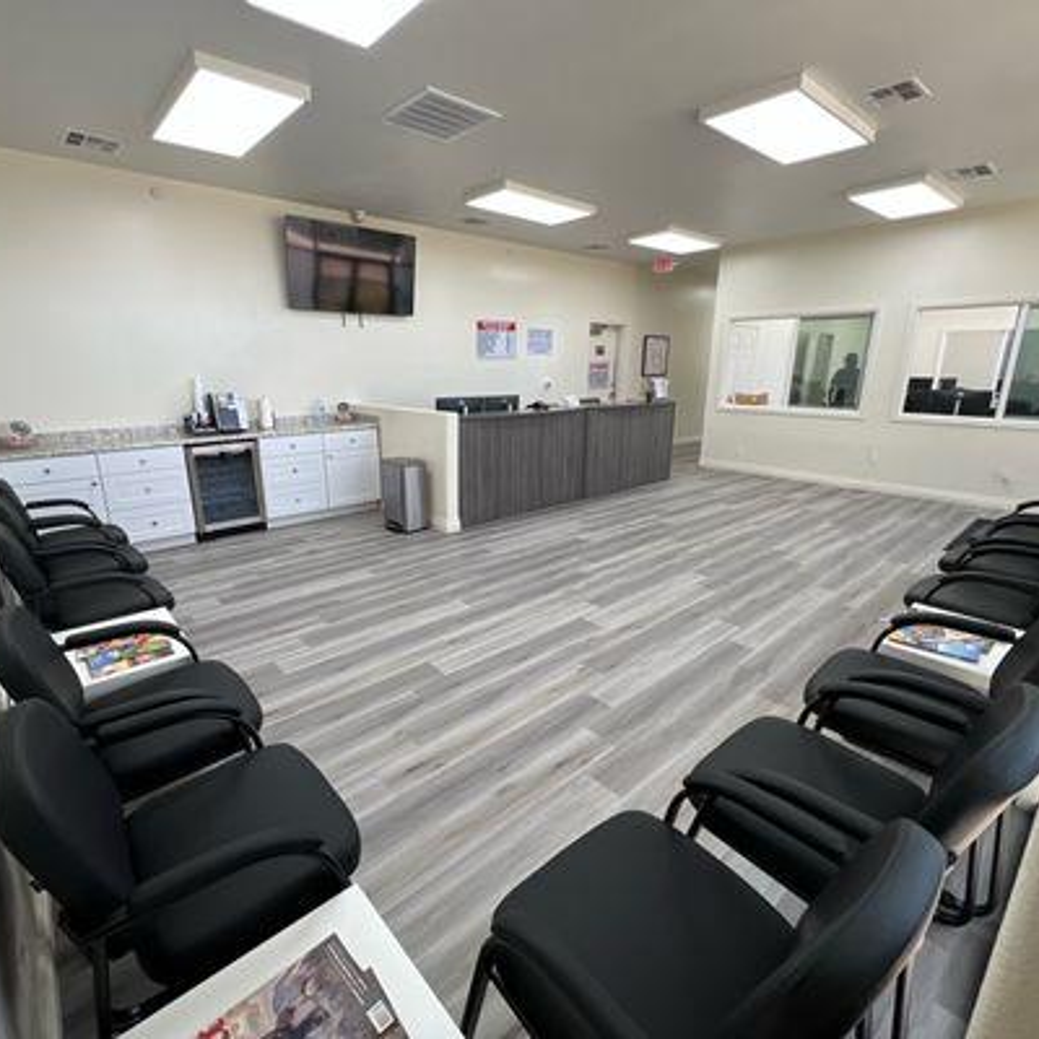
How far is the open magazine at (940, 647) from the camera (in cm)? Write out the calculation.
Edges: (895, 630), (989, 655)
True size ≈ 34.1 cm
Apparent size = √((989 − 895)² + (655 − 630)²) = 97 px
Focal length ≈ 570 px
Depth = focal length × true size ÷ apparent size = 570 × 34.1 ÷ 97 = 200.4 cm
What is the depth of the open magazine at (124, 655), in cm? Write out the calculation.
Edges: (72, 666), (180, 645)
True size ≈ 37.6 cm
Apparent size = √((180 − 72)² + (666 − 645)²) = 110 px
Depth = focal length × true size ÷ apparent size = 570 × 37.6 ÷ 110 = 194.8 cm
